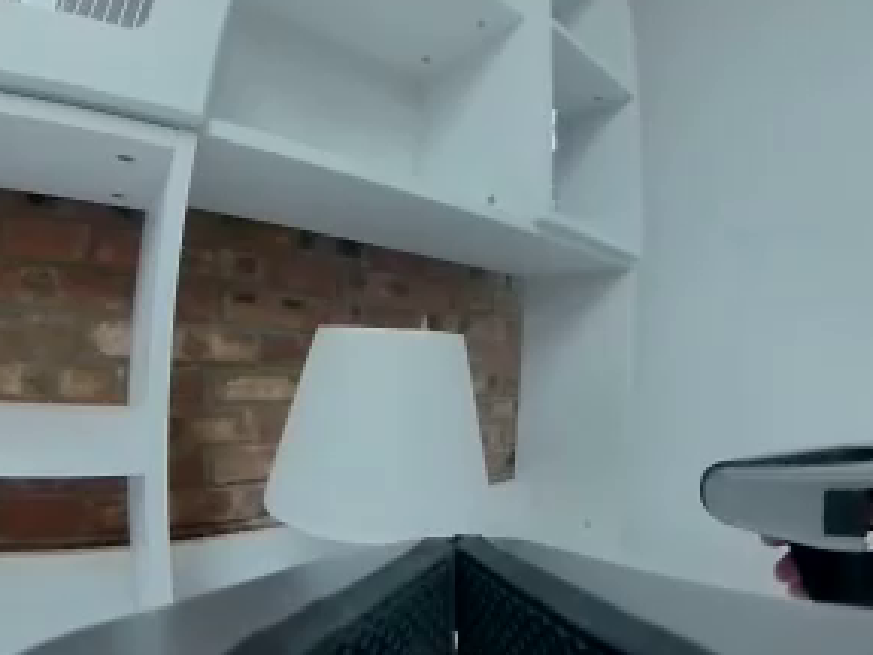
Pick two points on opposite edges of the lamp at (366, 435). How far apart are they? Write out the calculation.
Physical size ≈ 16.7 cm
Endpoints: (283, 435), (477, 435)
Size in pixels = 477 - 283 = 194 px
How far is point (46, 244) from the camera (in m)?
0.462
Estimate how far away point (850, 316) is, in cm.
72.6
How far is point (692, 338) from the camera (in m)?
0.968
